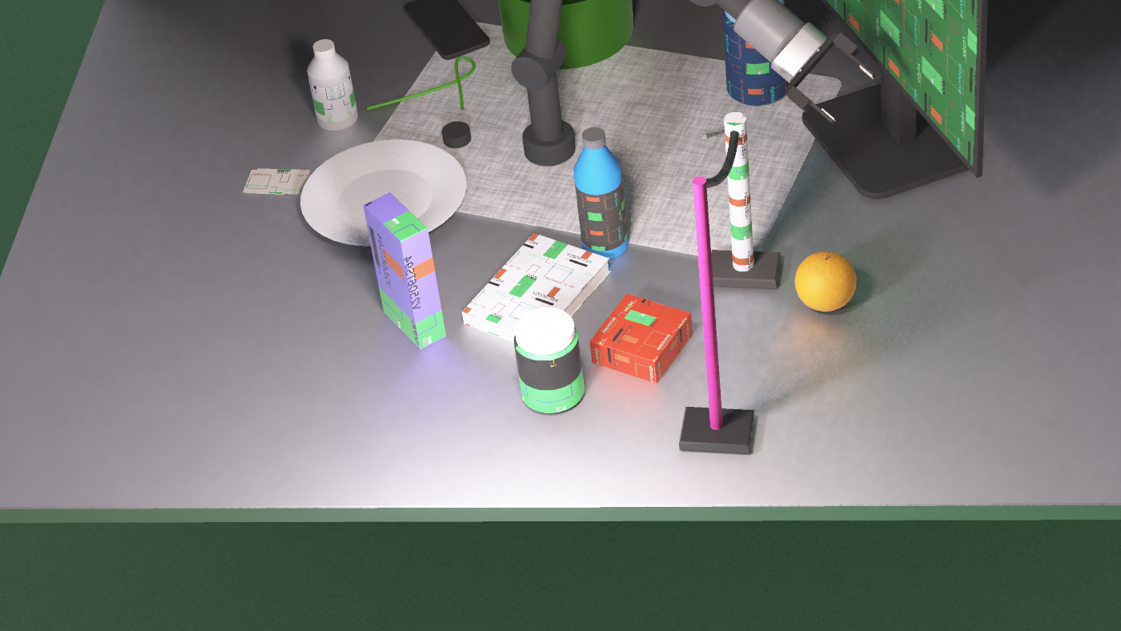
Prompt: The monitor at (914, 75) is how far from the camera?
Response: about 314 centimetres

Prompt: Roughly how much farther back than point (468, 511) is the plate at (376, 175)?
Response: about 47 centimetres

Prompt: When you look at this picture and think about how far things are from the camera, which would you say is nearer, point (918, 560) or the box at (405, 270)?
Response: the box at (405, 270)

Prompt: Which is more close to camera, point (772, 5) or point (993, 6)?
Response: point (772, 5)

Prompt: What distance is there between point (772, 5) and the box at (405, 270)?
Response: about 58 centimetres

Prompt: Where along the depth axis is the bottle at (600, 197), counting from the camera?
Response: about 312 centimetres

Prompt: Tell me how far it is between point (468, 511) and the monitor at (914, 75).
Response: about 83 centimetres

